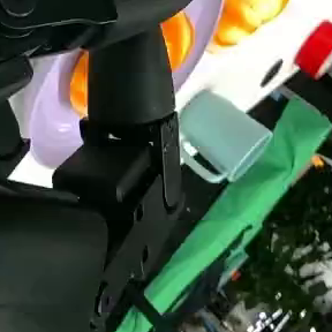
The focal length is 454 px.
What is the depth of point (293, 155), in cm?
113.0
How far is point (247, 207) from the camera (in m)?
1.061
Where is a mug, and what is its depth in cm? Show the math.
Position in the image: (225, 134)
Edge pixels: (192, 169), (238, 110)
Apparent size = √((238 − 192)² + (169 − 110)²) = 75 px
Physical size ≈ 9.1 cm
Depth = focal length × physical size / apparent size = 454 × 9.1 / 75 = 55.1 cm
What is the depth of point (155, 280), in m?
0.814
